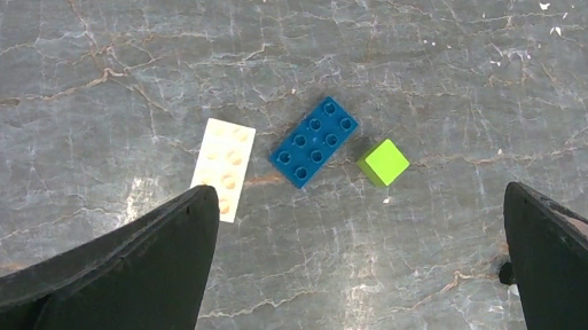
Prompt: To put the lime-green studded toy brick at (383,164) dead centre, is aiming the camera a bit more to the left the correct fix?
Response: no

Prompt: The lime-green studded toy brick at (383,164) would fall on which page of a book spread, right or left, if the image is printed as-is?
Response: right

